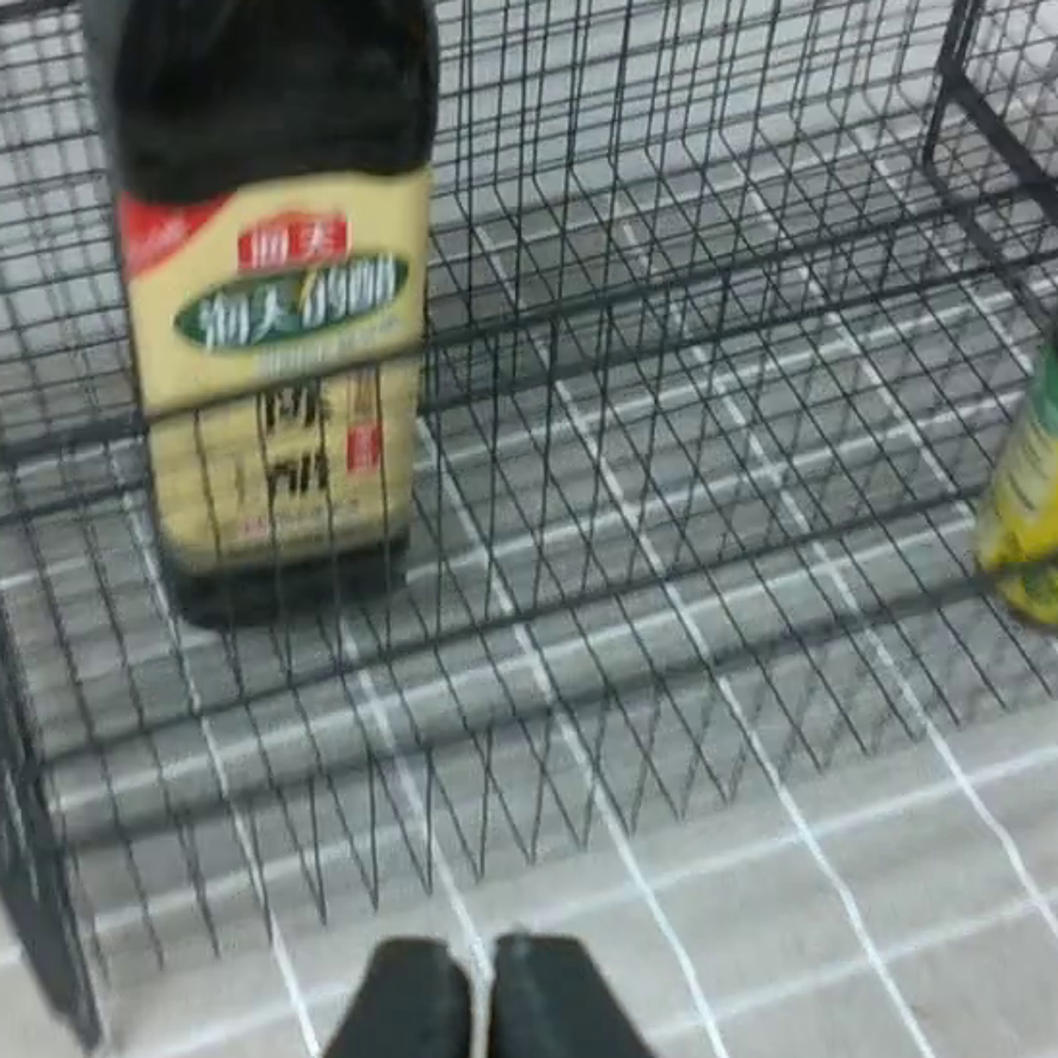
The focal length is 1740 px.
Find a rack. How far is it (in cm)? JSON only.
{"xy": [811, 128], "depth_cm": 62.6}
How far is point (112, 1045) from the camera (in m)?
0.438
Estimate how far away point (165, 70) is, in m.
0.326
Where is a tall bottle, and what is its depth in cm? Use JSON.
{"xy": [261, 26], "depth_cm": 32.1}
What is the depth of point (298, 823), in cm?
47.2
